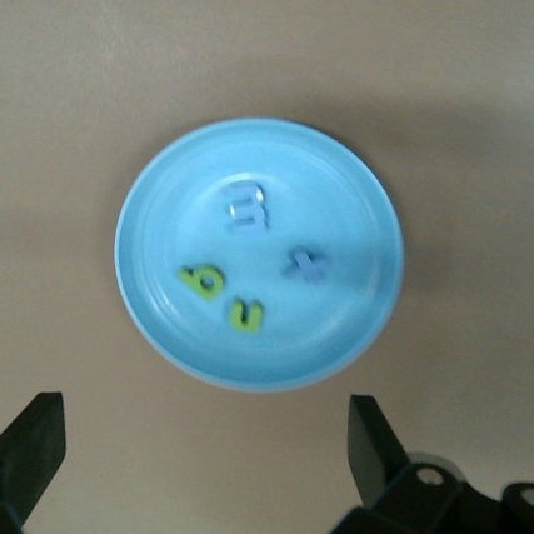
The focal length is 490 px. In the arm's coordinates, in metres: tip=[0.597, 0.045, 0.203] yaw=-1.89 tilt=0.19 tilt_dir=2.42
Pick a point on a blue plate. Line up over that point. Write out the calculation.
Blue plate: pixel (259, 239)
Where the gripper would land: (242, 252)
Error right in the image ≈ 0.014 m
Error up in the image ≈ 0.010 m
Image right, in the arm's axes = (cos(yaw), sin(yaw)) = (cos(-1.89), sin(-1.89)) = (-0.314, -0.949)
Image up, in the arm's axes = (-sin(yaw), cos(yaw)) = (0.949, -0.314)
Move = error right × image right + error up × image up = 0.014 × (-0.314, -0.949) + 0.010 × (0.949, -0.314) = (0.005, -0.016) m
New position = tip + move = (0.597, 0.045) + (0.005, -0.016) = (0.602, 0.029) m
Distance to move = √(0.005² + (-0.016)²) = 0.017 m
Already lined up (within 0.02 m)? 0.017 < 0.02, so yes
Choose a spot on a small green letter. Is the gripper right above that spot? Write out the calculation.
Small green letter: pixel (205, 280)
Where the gripper would land: (242, 252)
Error right in the image ≈ -0.028 m
Error up in the image ≈ -0.022 m
Image right, in the arm's axes = (cos(yaw), sin(yaw)) = (cos(-1.89), sin(-1.89)) = (-0.314, -0.949)
Image up, in the arm's axes = (-sin(yaw), cos(yaw)) = (0.949, -0.314)
Move = error right × image right + error up × image up = -0.028 × (-0.314, -0.949) + (-0.022) × (0.949, -0.314) = (-0.012, 0.033) m
New position = tip + move = (0.597, 0.045) + (-0.012, 0.033) = (0.585, 0.078) m
Distance to move = √((-0.012)² + 0.033²) = 0.035 m
Lined up (within 0.02 m)? 0.035 ≥ 0.02, so no
